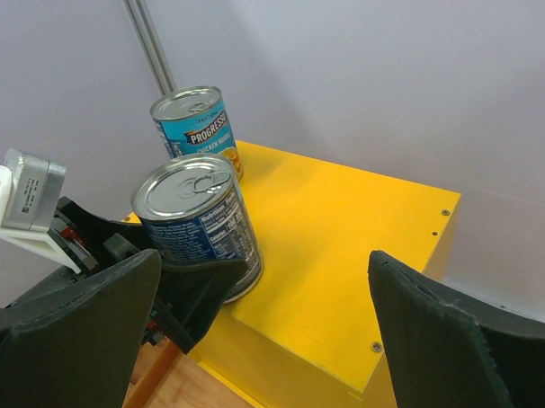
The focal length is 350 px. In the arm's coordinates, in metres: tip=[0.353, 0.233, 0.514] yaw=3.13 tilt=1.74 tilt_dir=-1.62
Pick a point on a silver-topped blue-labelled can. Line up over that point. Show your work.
Silver-topped blue-labelled can: at (187, 202)
Going straight down, the gripper lands at: (304, 405)
Error right in the picture ~ -0.068 m
Error up in the picture ~ 0.104 m
Picture right, in the arm's axes = (cos(yaw), sin(yaw)) = (cos(3.13), sin(3.13)) = (-1.000, 0.012)
Picture up, in the arm's axes = (-sin(yaw), cos(yaw)) = (-0.012, -1.000)
Move = error right * picture right + error up * picture up = -0.068 * (-1.000, 0.012) + 0.104 * (-0.012, -1.000) = (0.067, -0.105) m
Target = tip + move = (0.353, 0.233) + (0.067, -0.105) = (0.420, 0.128) m
Distance to move = sqrt(0.067**2 + (-0.105)**2) = 0.125 m
Lined up to begin with (within 0.02 m)? 0.125 >= 0.02, so no
